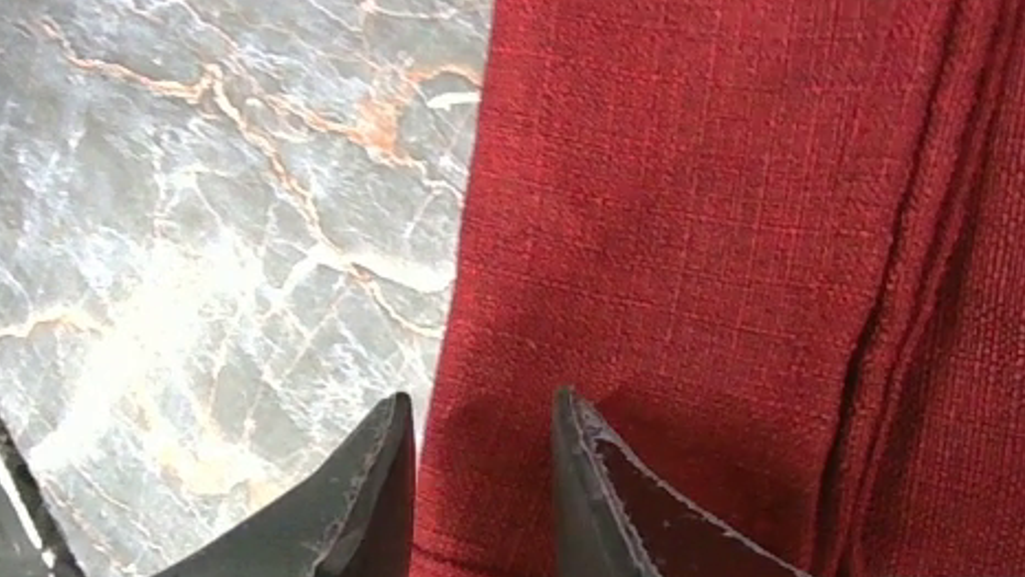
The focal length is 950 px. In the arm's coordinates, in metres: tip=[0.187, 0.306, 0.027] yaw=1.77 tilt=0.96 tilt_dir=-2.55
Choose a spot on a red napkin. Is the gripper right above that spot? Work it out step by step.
Red napkin: pixel (946, 201)
Going straight down, the gripper lands at: (514, 408)
Error right in the image ≈ 0.066 m
Error up in the image ≈ 0.032 m
Image right, in the arm's axes = (cos(yaw), sin(yaw)) = (cos(1.77), sin(1.77)) = (-0.198, 0.980)
Image up, in the arm's axes = (-sin(yaw), cos(yaw)) = (-0.980, -0.198)
Move = error right × image right + error up × image up = 0.066 × (-0.198, 0.980) + 0.032 × (-0.980, -0.198) = (-0.044, 0.058) m
New position = tip + move = (0.187, 0.306) + (-0.044, 0.058) = (0.143, 0.364) m
Distance to move = √((-0.044)² + 0.058²) = 0.073 m
Lined up (within 0.02 m)? 0.073 ≥ 0.02, so no
